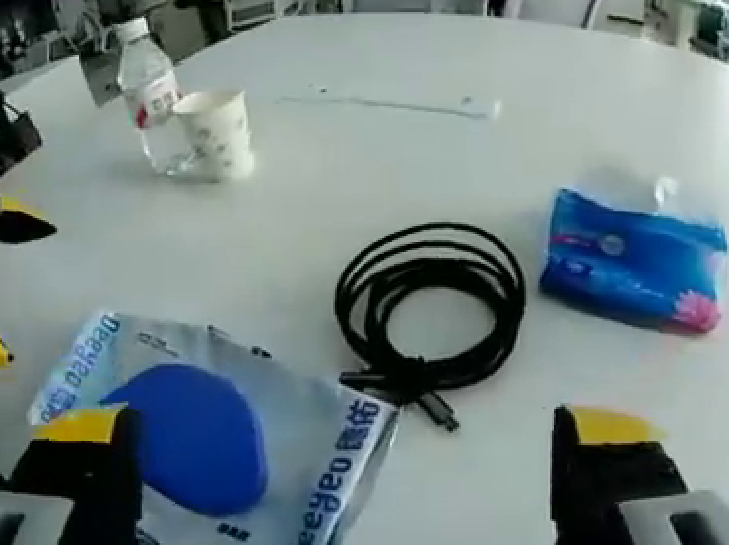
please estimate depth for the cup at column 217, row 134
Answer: Approximately 37.9 centimetres.
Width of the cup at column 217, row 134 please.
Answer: Approximately 5.8 centimetres.
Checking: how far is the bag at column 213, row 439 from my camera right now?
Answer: Approximately 19.2 centimetres.
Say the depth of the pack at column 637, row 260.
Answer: Approximately 22.4 centimetres.
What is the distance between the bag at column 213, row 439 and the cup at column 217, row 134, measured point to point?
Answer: Approximately 27.8 centimetres.
